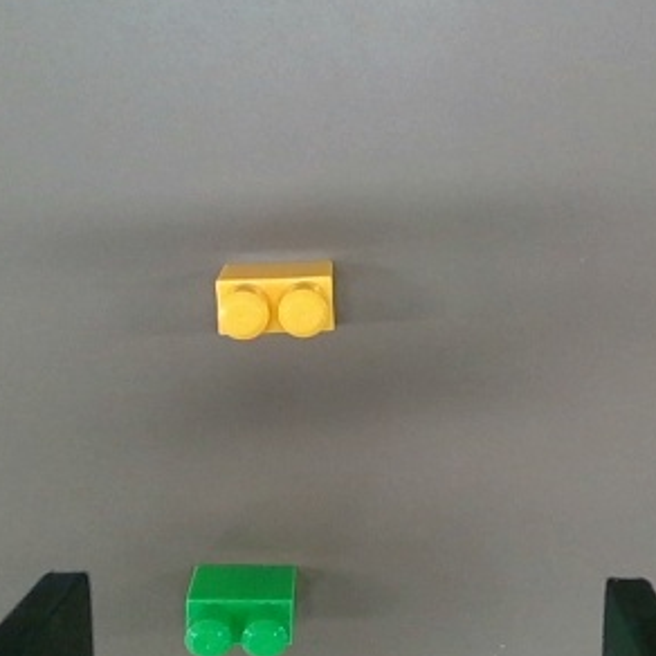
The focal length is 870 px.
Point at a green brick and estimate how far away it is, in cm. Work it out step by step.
Location: (237, 605)
Endpoints: (187, 613), (295, 613)
Apparent size = 295 - 187 = 108 px
Real size: about 6.3 cm
Depth = focal length * real size / apparent size = 870 * 6.3 / 108 = 50.8 cm
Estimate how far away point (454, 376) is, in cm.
53.1
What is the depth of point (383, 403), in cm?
53.1
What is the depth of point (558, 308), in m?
0.527
